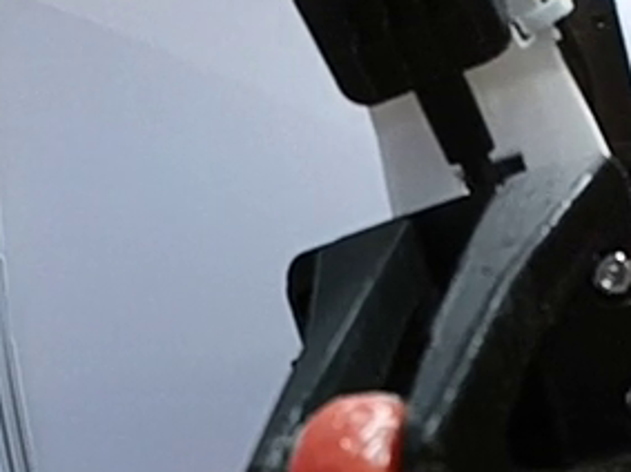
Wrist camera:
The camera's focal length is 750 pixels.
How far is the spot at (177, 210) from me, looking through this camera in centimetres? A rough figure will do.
88 cm

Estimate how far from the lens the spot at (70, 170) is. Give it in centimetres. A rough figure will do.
92 cm

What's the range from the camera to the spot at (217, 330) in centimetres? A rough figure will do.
85 cm

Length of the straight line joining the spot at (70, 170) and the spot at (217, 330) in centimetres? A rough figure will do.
29 cm

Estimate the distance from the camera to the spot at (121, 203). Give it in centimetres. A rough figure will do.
90 cm

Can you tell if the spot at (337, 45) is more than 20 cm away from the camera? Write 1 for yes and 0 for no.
0

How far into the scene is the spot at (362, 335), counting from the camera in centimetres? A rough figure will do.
10 cm

